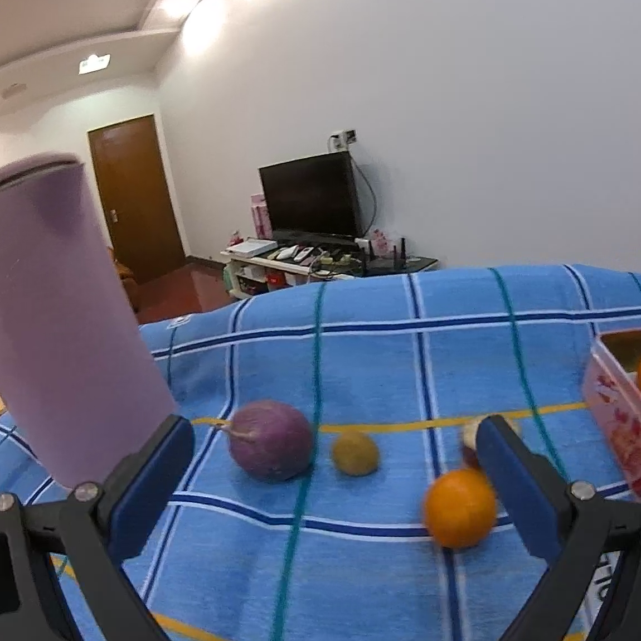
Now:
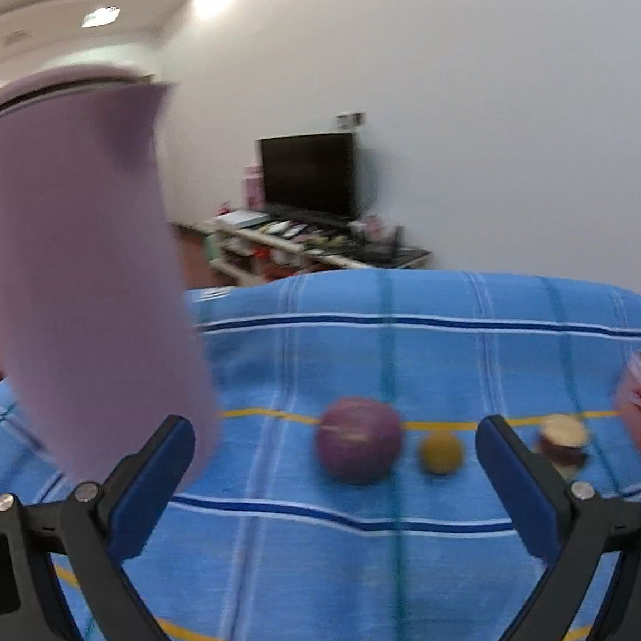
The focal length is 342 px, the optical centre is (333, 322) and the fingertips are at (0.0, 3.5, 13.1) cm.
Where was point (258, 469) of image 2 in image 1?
[193, 466]
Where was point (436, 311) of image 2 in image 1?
[370, 317]
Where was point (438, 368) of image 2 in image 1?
[368, 372]
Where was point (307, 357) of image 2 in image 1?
[248, 370]
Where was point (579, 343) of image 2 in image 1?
[533, 332]
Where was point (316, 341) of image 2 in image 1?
[255, 355]
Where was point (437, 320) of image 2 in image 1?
[370, 325]
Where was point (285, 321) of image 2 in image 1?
[230, 340]
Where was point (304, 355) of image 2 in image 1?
[245, 369]
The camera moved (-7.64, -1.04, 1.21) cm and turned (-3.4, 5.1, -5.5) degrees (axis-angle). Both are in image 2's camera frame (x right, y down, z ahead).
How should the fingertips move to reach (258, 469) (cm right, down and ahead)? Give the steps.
Same point in image 1: (193, 466)
Lens distortion: too large to triangulate
Estimated depth ≈ 18.3 cm
Right of the camera ≈ -4.3 cm
Down from the camera ≈ 8.5 cm
From the fingertips = (right, down, depth) - fingertips = (-4.3, 8.5, 18.3) - (0.0, 3.5, 13.1) = (-4.3, 5.0, 5.2) cm
Would the fingertips close on that exact spot? no
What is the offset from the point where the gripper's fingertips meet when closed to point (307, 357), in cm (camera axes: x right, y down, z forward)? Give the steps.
Same point in image 1: (248, 370)
Lens distortion: small
Without the rotation = (248, 370) rotated by (3.4, -5.1, 5.5) degrees = (212, 340)
Shift in x = 212 - 307 = -95 px
Pixels from centre = 212 - 333 = -121 px
Depth = (focal length · move right - pixels from centre · move ahead) / shift = (342 · (-7.64) - (-121) · 1.21) / (-95) = (-2612.88 - (-146.41)) / (-95) = -2466.47 / (-95) = 26.0 cm
Right of the camera = (x - centre x) · depth / focal length = (307 - 333) · 26.0 / 342 = -2.0 cm
Down from the camera = (y - centre y) · depth / focal length = (357 - 322) · 26.0 / 342 = 2.7 cm
From the fingertips = (right, down, depth) - fingertips = (-2.0, 2.7, 26.0) - (0.0, 3.5, 13.1) = (-2.0, -0.8, 12.9) cm
Would the fingertips close on that exact spot? no
